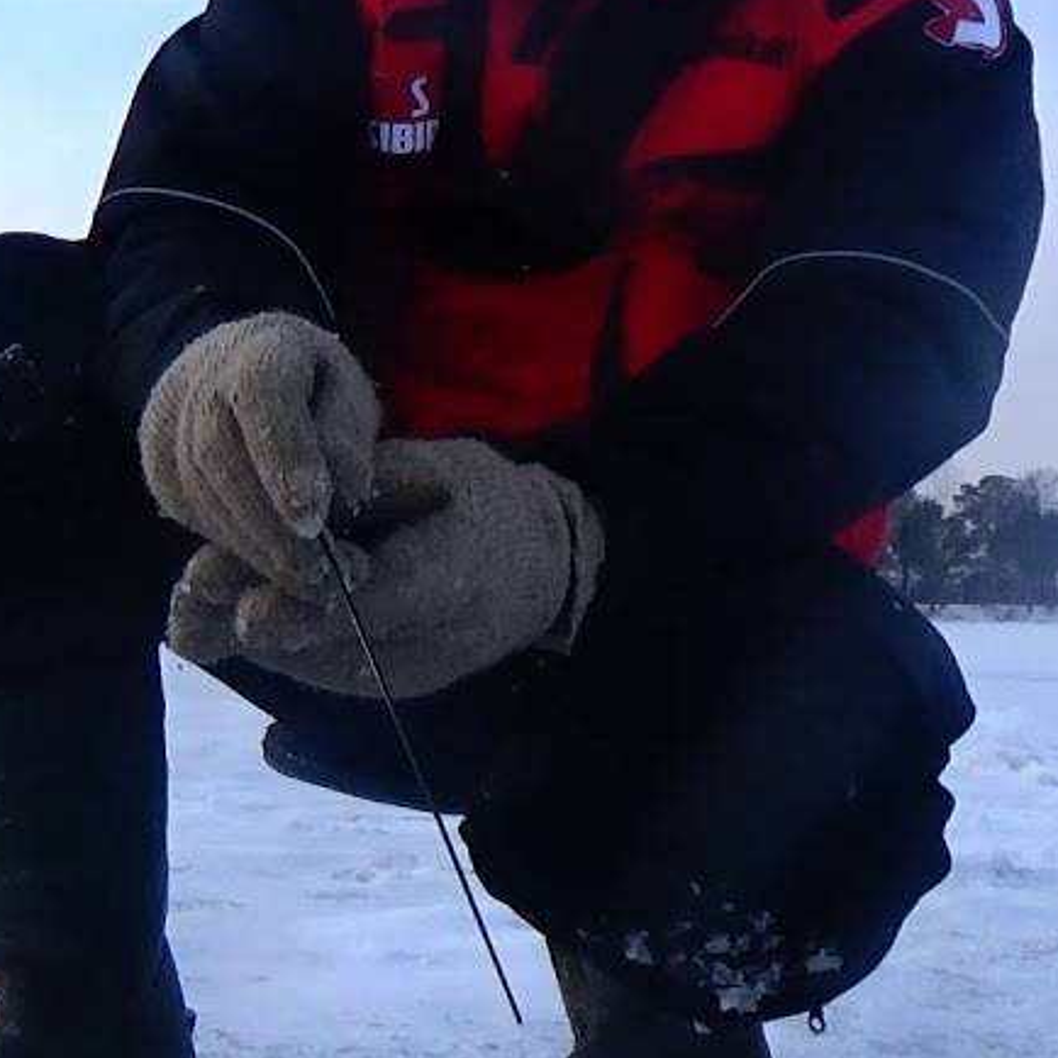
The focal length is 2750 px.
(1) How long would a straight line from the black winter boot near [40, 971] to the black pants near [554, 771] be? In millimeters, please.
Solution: About 372 mm, straight-line.
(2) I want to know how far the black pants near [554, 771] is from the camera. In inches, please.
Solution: Close to 73.1 in.
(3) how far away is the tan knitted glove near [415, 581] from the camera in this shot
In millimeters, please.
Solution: 1505 mm.
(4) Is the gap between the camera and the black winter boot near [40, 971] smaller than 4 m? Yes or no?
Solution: Yes.
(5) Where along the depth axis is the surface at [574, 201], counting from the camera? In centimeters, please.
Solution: 194.3 cm or so.
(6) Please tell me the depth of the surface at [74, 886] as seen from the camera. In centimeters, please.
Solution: Approximately 181.9 cm.
